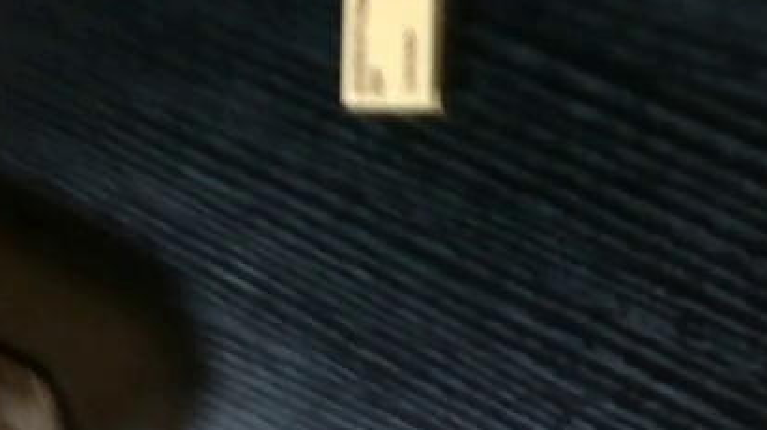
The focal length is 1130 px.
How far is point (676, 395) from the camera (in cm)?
26.7
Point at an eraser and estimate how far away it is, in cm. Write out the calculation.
Pixel: (391, 40)
Endpoints: (341, 40), (442, 40)
Apparent span = 442 − 341 = 101 px
Physical span ≈ 2.5 cm
Distance from the camera = focal length × physical span ÷ apparent span = 1130 × 2.5 ÷ 101 = 28.0 cm
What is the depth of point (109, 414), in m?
0.302
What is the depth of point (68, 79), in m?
0.311
